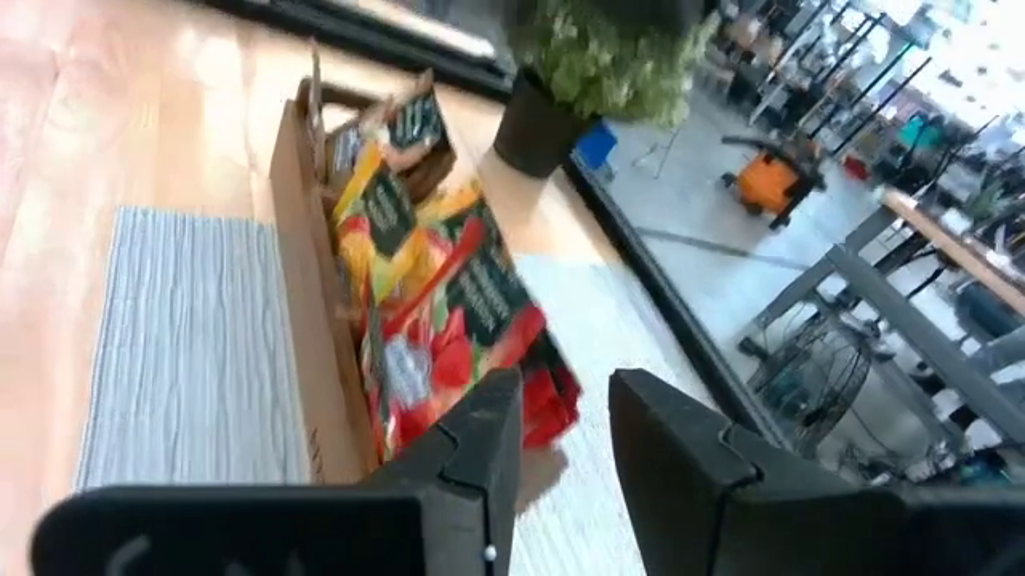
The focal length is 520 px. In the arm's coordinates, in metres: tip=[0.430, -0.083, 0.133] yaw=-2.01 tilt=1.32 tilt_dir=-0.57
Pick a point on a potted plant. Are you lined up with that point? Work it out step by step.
Potted plant: at (606, 69)
Going straight down, the gripper lands: below the image
Error right in the image: about 0.056 m
Error up in the image: about 0.319 m
Image right, in the arm's axes = (cos(yaw), sin(yaw)) = (cos(-2.01), sin(-2.01)) = (-0.425, -0.905)
Image up, in the arm's axes = (-sin(yaw), cos(yaw)) = (0.905, -0.425)
Move = error right * image right + error up * image up = 0.056 * (-0.425, -0.905) + 0.319 * (0.905, -0.425) = (0.265, -0.186) m
Goal = tip + move = (0.430, -0.083) + (0.265, -0.186) = (0.695, -0.269) m
Distance to move = sqrt(0.265^2 + (-0.186)^2) = 0.324 m
Lined up (within 0.02 m)? 0.324 >= 0.02, so no
